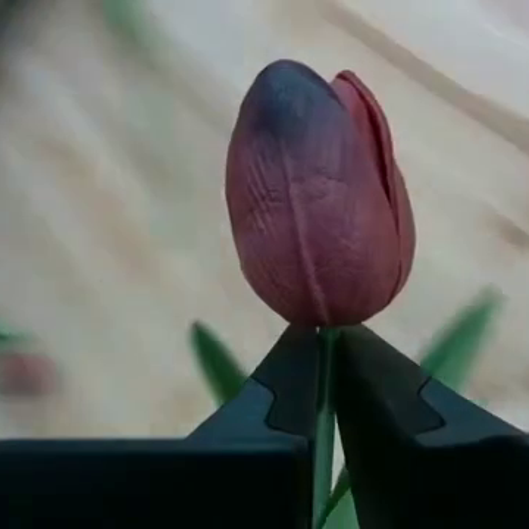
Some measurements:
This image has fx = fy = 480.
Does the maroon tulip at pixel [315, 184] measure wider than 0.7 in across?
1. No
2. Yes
2
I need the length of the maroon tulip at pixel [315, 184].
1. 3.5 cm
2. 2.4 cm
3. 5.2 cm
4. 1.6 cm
3
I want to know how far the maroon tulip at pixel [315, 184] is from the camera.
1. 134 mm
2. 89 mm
2
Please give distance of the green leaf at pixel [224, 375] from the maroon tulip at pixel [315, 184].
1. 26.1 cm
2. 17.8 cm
1
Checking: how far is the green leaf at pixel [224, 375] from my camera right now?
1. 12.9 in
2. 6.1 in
1
